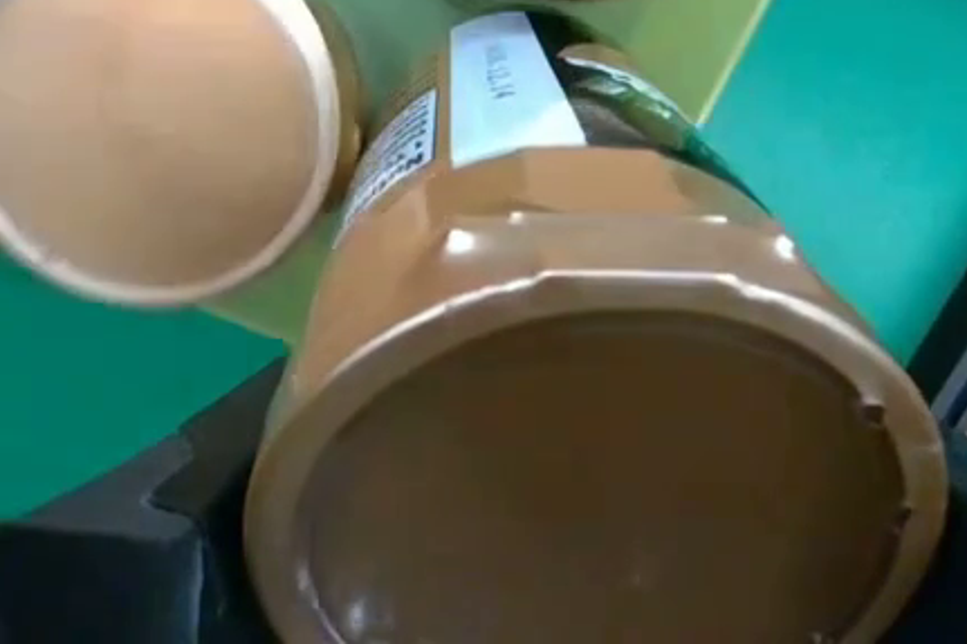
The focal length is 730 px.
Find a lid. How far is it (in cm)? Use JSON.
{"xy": [420, 328], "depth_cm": 5.6}
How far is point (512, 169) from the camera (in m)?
0.073
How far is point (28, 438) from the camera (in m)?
0.234
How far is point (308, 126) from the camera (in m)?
0.108
